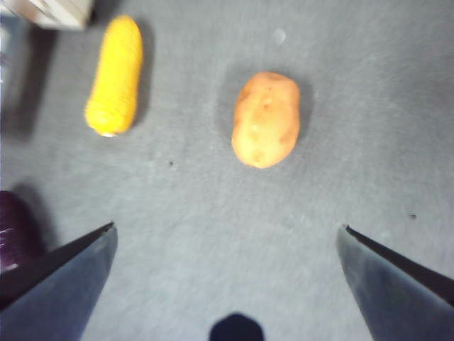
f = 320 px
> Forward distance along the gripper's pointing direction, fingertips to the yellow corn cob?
Looks like 23 centimetres.
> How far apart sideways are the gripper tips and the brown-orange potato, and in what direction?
3 centimetres right, more or less.
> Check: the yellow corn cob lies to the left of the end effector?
yes
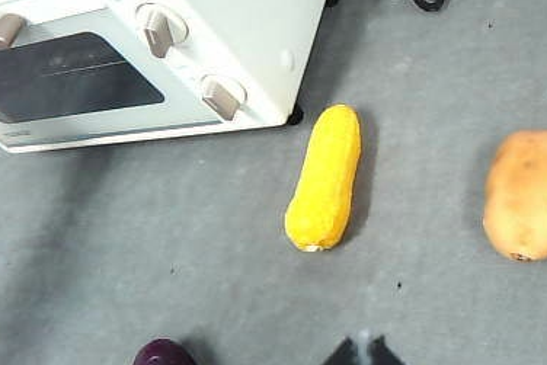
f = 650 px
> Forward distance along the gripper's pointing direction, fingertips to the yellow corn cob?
Looks like 36 centimetres.
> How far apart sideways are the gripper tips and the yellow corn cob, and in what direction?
3 centimetres left, more or less.
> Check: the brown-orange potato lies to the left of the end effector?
no
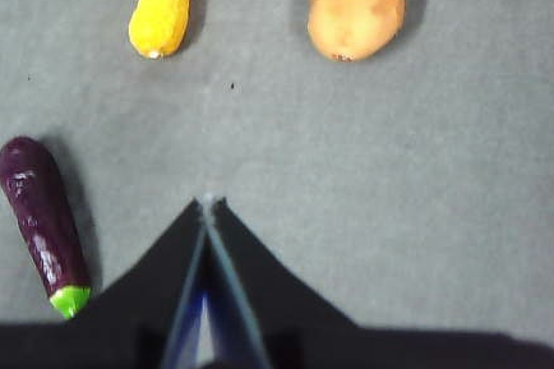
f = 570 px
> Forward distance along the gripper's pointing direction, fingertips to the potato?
Looks like 26 centimetres.
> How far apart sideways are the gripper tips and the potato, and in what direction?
9 centimetres right, more or less.
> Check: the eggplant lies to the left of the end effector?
yes
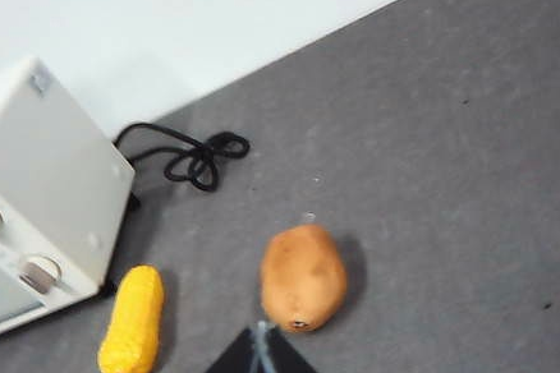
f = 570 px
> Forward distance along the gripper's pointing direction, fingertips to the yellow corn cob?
Looks like 31 centimetres.
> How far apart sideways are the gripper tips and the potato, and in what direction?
3 centimetres right, more or less.
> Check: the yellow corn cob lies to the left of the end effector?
yes
